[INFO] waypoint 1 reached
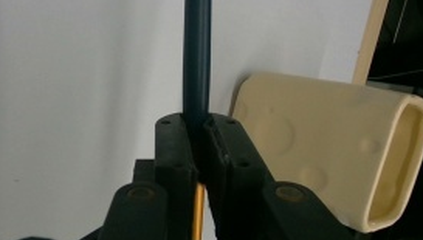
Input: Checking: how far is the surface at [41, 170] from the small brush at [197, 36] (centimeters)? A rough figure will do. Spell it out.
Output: twelve centimetres
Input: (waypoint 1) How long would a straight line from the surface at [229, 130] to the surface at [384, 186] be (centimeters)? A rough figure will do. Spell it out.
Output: twenty-one centimetres
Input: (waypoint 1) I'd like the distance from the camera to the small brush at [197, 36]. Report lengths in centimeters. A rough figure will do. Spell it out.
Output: nine centimetres
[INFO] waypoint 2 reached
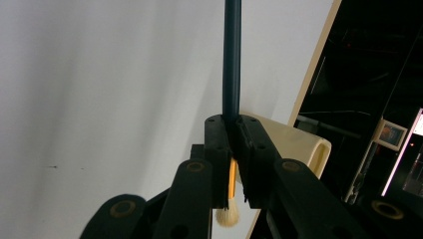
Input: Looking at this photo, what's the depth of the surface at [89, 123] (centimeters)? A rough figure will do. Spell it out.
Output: fifteen centimetres
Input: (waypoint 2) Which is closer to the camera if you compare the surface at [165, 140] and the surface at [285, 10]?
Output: the surface at [165, 140]
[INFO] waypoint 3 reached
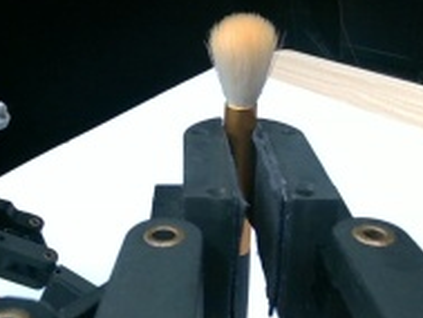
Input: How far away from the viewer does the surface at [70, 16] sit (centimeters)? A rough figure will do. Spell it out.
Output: one hundred twenty-three centimetres
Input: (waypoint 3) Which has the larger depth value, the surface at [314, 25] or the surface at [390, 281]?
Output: the surface at [314, 25]
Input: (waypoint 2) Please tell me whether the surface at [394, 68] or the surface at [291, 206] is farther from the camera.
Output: the surface at [394, 68]
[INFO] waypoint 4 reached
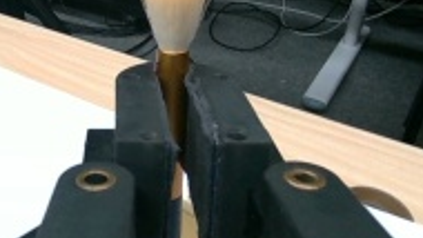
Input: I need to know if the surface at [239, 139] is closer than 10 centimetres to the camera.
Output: yes
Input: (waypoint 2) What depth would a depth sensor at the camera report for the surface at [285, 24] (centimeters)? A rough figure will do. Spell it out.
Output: thirty centimetres
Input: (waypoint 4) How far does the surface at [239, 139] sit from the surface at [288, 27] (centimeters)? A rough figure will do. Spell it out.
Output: one hundred seventy-six centimetres
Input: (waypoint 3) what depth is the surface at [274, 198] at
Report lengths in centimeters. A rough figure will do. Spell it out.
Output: eight centimetres
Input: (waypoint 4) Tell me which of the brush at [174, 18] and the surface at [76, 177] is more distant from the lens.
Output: the brush at [174, 18]
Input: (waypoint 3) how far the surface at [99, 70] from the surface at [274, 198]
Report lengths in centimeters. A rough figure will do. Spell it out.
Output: one hundred thirty-three centimetres
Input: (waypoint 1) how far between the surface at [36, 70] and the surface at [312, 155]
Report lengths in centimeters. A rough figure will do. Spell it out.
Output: sixteen centimetres
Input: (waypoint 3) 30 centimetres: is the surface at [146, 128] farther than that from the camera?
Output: yes
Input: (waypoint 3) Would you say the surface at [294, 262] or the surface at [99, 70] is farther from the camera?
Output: the surface at [99, 70]
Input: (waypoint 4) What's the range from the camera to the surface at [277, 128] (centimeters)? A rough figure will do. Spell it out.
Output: forty-two centimetres
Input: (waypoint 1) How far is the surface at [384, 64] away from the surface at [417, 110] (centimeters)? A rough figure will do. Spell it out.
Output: one hundred eighty-one centimetres
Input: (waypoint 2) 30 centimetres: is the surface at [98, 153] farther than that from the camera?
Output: no
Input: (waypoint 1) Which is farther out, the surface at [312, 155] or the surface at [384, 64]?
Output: the surface at [384, 64]
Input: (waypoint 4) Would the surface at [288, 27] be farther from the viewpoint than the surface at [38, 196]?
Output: yes
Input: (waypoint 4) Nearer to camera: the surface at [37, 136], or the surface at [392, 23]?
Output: the surface at [37, 136]
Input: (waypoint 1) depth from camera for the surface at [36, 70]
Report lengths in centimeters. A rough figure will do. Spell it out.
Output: fifteen centimetres
